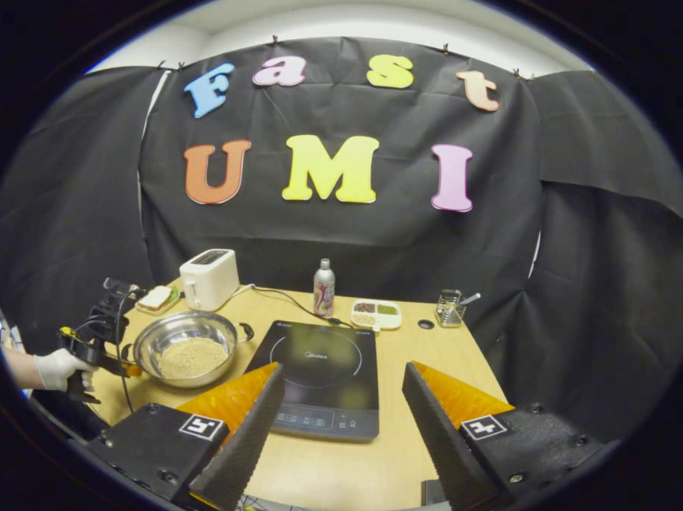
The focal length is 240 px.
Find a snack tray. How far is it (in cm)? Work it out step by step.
Pixel: (376, 314)
Opposite edges: (350, 313), (401, 318)
Span in the image = √((401 − 350)² + (318 − 313)²) = 51 px
Actual span ≈ 15.8 cm
Distance from the camera = focal length × actual span / span in the image = 240 × 15.8 / 51 = 74.4 cm
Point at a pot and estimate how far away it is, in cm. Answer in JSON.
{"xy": [185, 356], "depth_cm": 46.0}
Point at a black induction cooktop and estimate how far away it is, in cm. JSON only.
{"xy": [321, 371], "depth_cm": 45.0}
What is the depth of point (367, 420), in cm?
33.3
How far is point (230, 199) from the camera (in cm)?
87.0
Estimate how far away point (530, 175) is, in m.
0.692
